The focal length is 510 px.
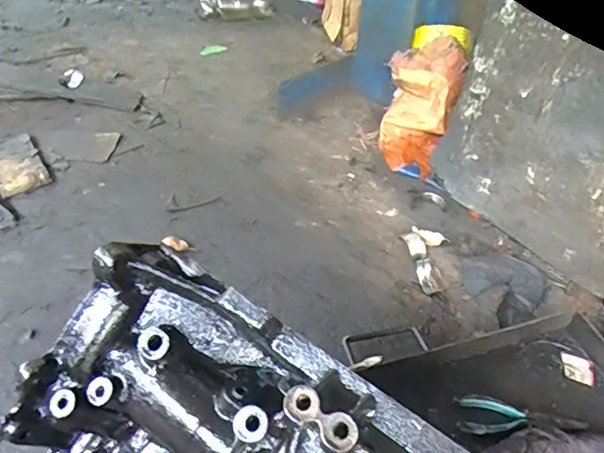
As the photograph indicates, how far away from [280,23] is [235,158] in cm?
78.3

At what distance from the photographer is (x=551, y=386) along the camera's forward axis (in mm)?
792

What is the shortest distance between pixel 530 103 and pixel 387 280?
1.384 feet

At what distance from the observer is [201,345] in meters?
0.397

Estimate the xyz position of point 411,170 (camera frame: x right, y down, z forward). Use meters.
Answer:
(0.255, -0.130, 1.190)

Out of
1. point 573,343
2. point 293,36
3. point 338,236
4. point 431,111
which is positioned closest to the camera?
point 573,343

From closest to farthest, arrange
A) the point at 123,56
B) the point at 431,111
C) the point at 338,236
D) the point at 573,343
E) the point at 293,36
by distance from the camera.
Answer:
the point at 573,343 → the point at 338,236 → the point at 431,111 → the point at 123,56 → the point at 293,36

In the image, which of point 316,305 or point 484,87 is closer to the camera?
point 316,305

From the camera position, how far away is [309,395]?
1.082ft

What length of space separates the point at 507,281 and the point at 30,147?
1.043 metres

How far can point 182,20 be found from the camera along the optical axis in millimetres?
1695

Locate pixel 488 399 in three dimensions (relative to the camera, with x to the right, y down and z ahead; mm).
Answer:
(272, 253, 749)

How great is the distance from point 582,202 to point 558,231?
7.3 centimetres

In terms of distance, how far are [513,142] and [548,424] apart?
0.523m

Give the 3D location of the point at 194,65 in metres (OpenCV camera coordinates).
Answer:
(-0.314, -0.470, 1.501)

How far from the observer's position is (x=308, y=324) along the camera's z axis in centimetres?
86.5

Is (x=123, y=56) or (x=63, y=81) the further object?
(x=123, y=56)

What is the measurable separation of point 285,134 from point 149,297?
2.986 feet

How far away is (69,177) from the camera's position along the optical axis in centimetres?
111.9

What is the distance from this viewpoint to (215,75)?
1488mm

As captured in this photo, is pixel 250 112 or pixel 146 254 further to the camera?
pixel 250 112

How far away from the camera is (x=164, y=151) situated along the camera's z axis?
1.189 m

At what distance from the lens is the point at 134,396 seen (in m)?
0.373
